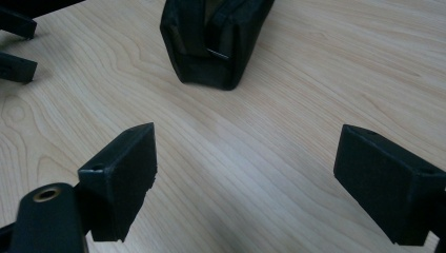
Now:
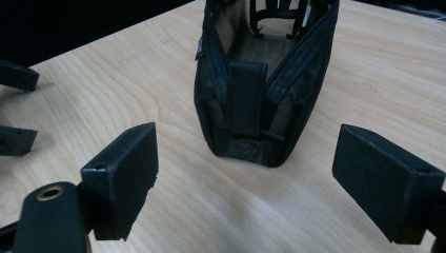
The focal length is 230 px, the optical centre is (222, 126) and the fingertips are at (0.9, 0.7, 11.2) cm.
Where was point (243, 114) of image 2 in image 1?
[193, 34]
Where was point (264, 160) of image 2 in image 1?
[219, 83]
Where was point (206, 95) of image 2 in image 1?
[168, 21]
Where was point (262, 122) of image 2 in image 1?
[210, 43]
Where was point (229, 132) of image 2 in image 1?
[189, 56]
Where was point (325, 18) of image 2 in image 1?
out of view
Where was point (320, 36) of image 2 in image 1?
out of view
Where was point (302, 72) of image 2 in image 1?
[242, 3]
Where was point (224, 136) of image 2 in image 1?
[186, 62]
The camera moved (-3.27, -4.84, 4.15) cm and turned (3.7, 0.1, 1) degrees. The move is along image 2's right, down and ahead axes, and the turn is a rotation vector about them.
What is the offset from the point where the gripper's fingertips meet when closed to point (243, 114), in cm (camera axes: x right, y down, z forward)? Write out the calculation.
Match in image 1: (193, 34)
Lens distortion: small
With the camera's turn undone = (193, 34) rotated by (-3.7, -0.1, -1) degrees = (192, 51)
Parallax in y = 51 - 114 = -63 px
Pixels from centre = 51 - 126 = -75 px
Depth = (focal length · move down - pixels from centre · move ahead) / parallax = (230 · (-4.84) - (-75) · 4.15) / (-63) = (-1113.2 - (-311.25)) / (-63) = -801.95 / (-63) = 12.7 cm
Right of the camera = (x - centre x) · depth / focal length = (243 - 222) · 12.7 / 230 = 1.2 cm
Down from the camera = (y - centre y) · depth / focal length = (114 - 126) · 12.7 / 230 = -0.7 cm
Offset = (right, down, depth) - fingertips = (1.2, -0.7, 12.7) - (0.9, 0.7, 11.2) = (0.3, -1.4, 1.5) cm
Is that point where the fingertips would close? no
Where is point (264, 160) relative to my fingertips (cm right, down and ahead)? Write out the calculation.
Match in image 1: (219, 83)
Lens distortion: small
With the camera's turn undone = (219, 83) rotated by (-3.7, -0.1, -1) degrees = (218, 98)
Parallax in y = 98 - 160 = -62 px
Pixels from centre = 98 - 126 = -28 px
Depth = (focal length · move down - pixels from centre · move ahead) / parallax = (230 · (-4.84) - (-28) · 4.15) / (-62) = (-1113.2 - (-116.2)) / (-62) = -997 / (-62) = 16.1 cm
Right of the camera = (x - centre x) · depth / focal length = (264 - 222) · 16.1 / 230 = 2.9 cm
Down from the camera = (y - centre y) · depth / focal length = (160 - 126) · 16.1 / 230 = 2.4 cm
Offset = (right, down, depth) - fingertips = (2.9, 2.4, 16.1) - (0.9, 0.7, 11.2) = (2.0, 1.7, 4.9) cm
Is that point where the fingertips would close? no
